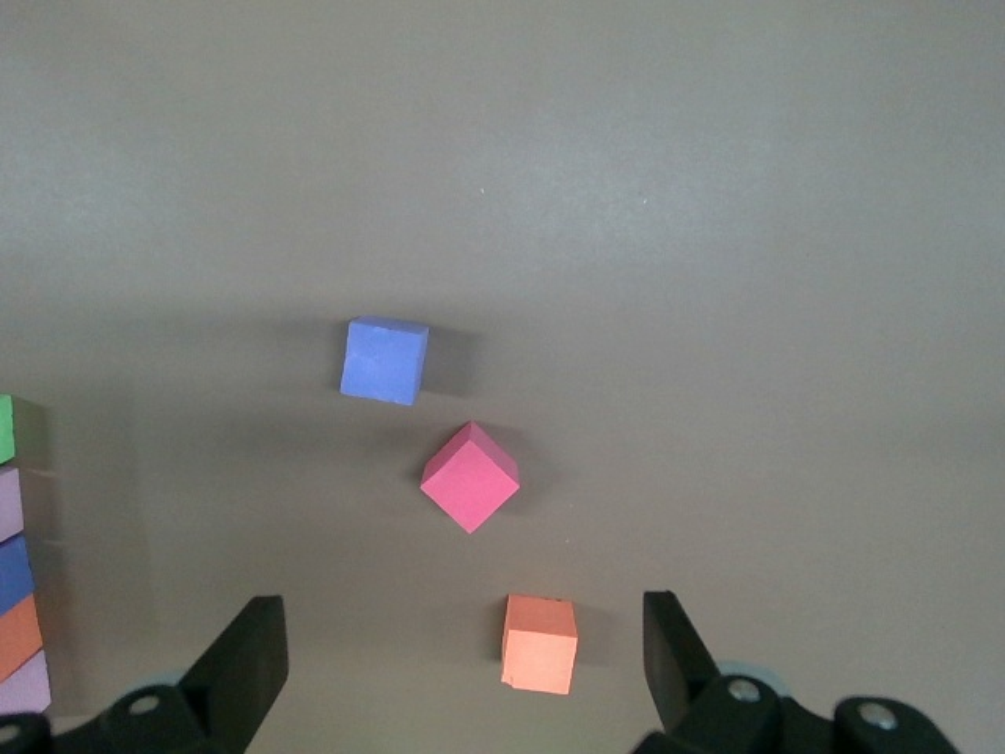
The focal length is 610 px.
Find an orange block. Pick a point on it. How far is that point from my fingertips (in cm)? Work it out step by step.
Where the fingertips would meet: at (466, 600), depth ≈ 16.4 cm
Orange block: at (539, 632), depth ≈ 53.5 cm
Ahead = object depth − fingertip depth = 53.5 − 16.4 = 37.1 cm
Right of the fingertips ≈ 4.0 cm
Down from the fingertips ≈ 16.4 cm
Total distance = √(ahead² + right² + down²) = √(37.1² + 4.0² + 16.4²) = 40.8 cm
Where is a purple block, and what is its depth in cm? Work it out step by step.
Pixel: (11, 514)
Opposite edges: (11, 468), (11, 536)
Size in the image = 536 − 468 = 68 px
Real size ≈ 6.4 cm
Distance = focal length × real size / size in the image = 610 × 6.4 / 68 = 57.4 cm
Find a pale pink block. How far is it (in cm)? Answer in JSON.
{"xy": [25, 691], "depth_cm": 57.2}
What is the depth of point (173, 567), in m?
0.577
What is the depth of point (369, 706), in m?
0.612
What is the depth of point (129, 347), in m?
0.532
